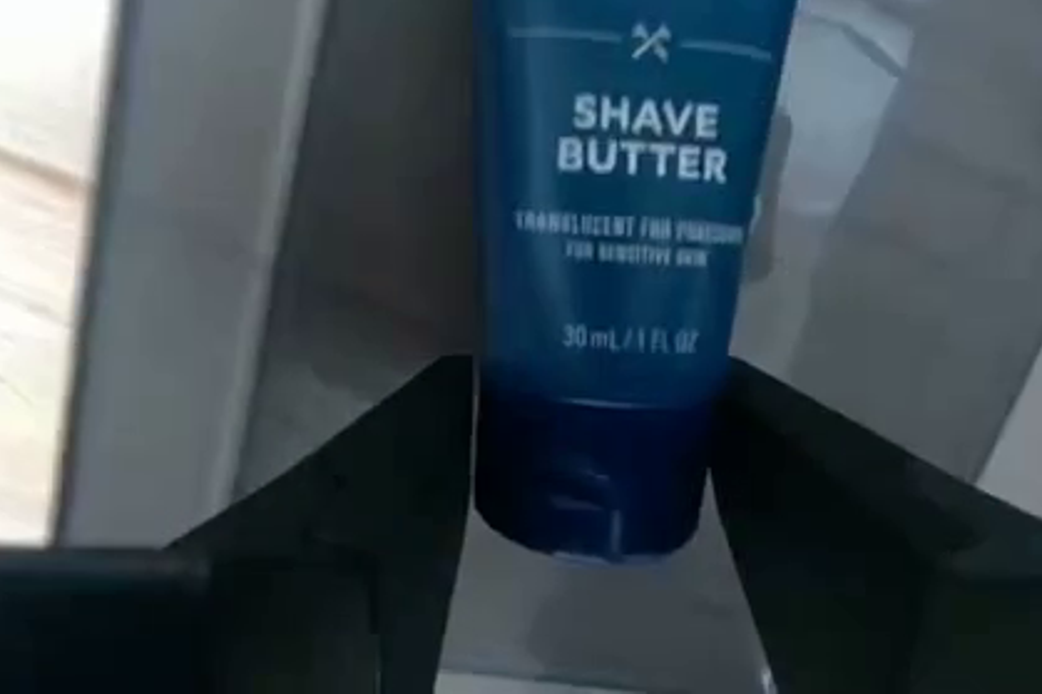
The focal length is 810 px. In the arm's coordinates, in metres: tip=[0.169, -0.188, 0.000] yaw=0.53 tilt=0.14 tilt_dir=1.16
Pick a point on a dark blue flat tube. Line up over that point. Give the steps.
Dark blue flat tube: at (642, 95)
Going straight down, the gripper lands at: (589, 386)
Error right in the image ≈ 0.000 m
Error up in the image ≈ 0.040 m
Image right, in the arm's axes = (cos(yaw), sin(yaw)) = (cos(0.53), sin(0.53)) = (0.863, 0.506)
Image up, in the arm's axes = (-sin(yaw), cos(yaw)) = (-0.506, 0.863)
Move = error right * image right + error up * image up = 0.000 * (0.863, 0.506) + 0.040 * (-0.506, 0.863) = (-0.020, 0.035) m
Goal = tip + move = (0.169, -0.188) + (-0.020, 0.035) = (0.149, -0.153) m
Distance to move = sqrt((-0.020)^2 + 0.035^2) = 0.040 m
Lined up before the move (within 0.02 m)? 0.040 >= 0.02, so no
